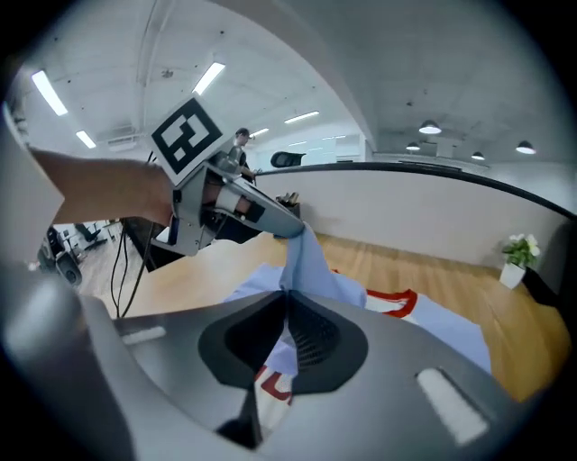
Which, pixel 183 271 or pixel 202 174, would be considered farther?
pixel 183 271

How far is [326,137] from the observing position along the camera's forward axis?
425.6 cm

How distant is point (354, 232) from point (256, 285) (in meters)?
0.356

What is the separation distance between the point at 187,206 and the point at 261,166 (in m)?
6.538

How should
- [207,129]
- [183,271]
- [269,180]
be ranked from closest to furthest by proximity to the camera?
[207,129] < [183,271] < [269,180]

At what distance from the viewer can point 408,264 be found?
29.1cm

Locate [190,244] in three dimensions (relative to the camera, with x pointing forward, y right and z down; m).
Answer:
(0.134, -0.110, 0.022)

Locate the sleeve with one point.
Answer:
(302, 262)

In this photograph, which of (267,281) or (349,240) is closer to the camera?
(267,281)

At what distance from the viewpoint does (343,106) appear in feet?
11.296

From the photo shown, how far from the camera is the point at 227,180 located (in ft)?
0.379

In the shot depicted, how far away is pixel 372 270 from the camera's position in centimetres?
29.8

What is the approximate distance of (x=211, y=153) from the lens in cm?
9.4

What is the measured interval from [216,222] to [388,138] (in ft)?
22.206

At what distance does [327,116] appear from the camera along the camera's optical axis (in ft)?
12.807

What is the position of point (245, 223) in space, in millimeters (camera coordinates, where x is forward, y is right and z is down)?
(138, -45, -1)

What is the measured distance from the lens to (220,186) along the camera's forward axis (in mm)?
117

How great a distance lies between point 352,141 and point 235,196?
5.313 meters
